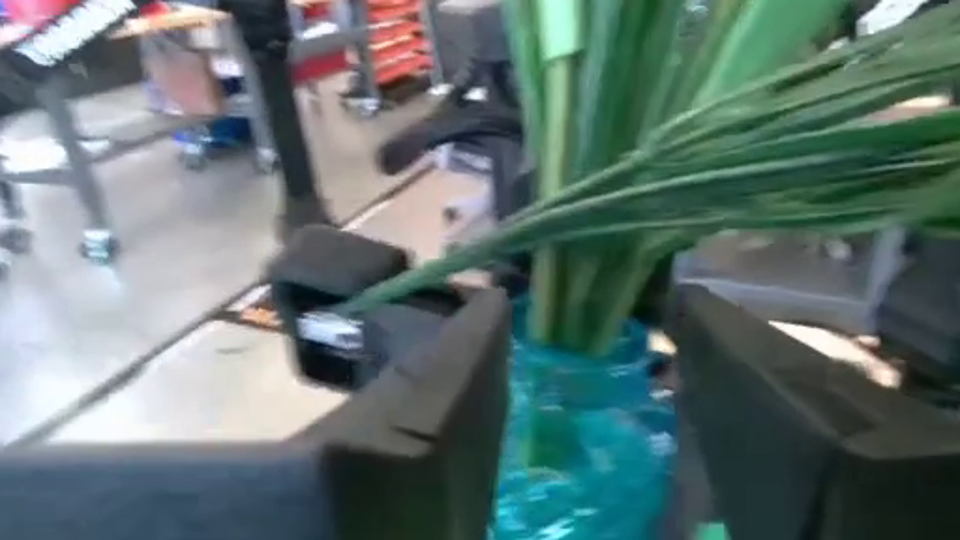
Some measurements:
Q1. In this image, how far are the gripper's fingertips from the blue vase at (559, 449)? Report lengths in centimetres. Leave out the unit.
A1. 3.4

